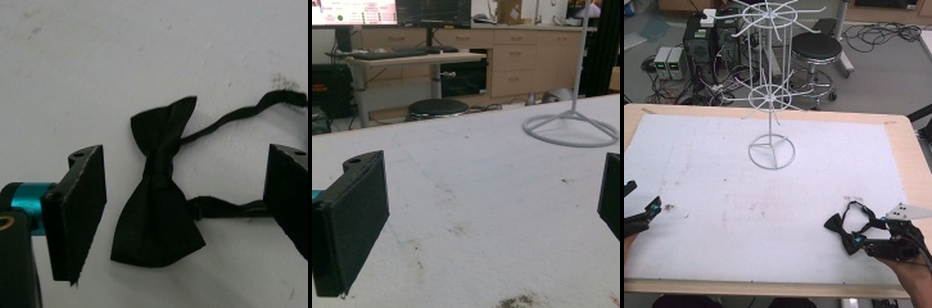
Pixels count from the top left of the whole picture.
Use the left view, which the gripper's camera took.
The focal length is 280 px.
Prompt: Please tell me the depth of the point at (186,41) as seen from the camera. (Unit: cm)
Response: 22.8 centimeters

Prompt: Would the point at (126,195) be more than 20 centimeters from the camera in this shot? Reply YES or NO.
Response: NO

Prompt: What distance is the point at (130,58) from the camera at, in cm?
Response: 22.9 centimeters

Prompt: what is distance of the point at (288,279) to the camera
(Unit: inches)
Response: 5.3 inches

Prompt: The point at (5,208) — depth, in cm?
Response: 7.5 centimeters

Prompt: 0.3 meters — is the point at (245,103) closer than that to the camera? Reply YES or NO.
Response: YES

